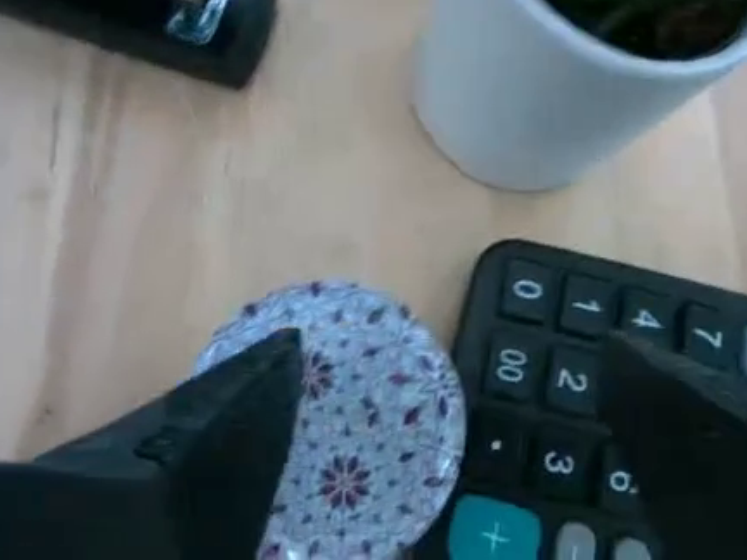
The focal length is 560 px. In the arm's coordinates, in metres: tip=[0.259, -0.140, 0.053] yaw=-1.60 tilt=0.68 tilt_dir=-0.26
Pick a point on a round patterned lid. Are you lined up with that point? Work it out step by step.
Round patterned lid: pixel (334, 413)
Spot straight below the gripper: (406, 366)
Gap right in the picture ≈ -0.017 m
Gap up in the picture ≈ -0.011 m
Picture right, in the arm's axes = (cos(yaw), sin(yaw)) = (cos(-1.60), sin(-1.60)) = (-0.029, -1.000)
Picture up, in the arm's axes = (-sin(yaw), cos(yaw)) = (1.000, -0.029)
Move = gap right × picture right + gap up × picture up = -0.017 × (-0.029, -1.000) + (-0.011) × (1.000, -0.029) = (-0.011, 0.017) m
New position = tip + move = (0.259, -0.140) + (-0.011, 0.017) = (0.248, -0.123) m
Length of the move = √((-0.011)² + 0.017²) = 0.02025 m
Lined up (within 0.02 m)? 0.02025 ≥ 0.02, so no
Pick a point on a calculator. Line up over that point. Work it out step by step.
Calculator: pixel (571, 382)
Spot straight below the gripper: (406, 366)
Gap right in the picture ≈ 0.047 m
Gap up in the picture ≈ -0.003 m
Picture right, in the arm's axes = (cos(yaw), sin(yaw)) = (cos(-1.60), sin(-1.60)) = (-0.029, -1.000)
Picture up, in the arm's axes = (-sin(yaw), cos(yaw)) = (1.000, -0.029)
Move = gap right × picture right + gap up × picture up = 0.047 × (-0.029, -1.000) + (-0.003) × (1.000, -0.029) = (-0.004, -0.047) m
New position = tip + move = (0.259, -0.140) + (-0.004, -0.047) = (0.255, -0.187) m
Length of the move = √((-0.004)² + (-0.047)²) = 0.047 m
Already lined up (within 0.02 m)? 0.047 ≥ 0.02, so no
